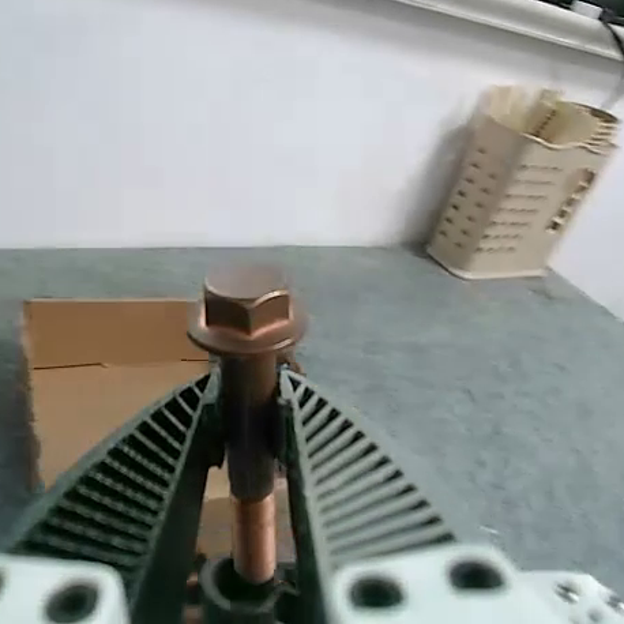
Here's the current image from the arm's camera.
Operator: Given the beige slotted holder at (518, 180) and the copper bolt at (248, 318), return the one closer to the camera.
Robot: copper bolt
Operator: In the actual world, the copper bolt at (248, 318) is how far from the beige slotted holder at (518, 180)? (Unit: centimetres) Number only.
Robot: 60.7
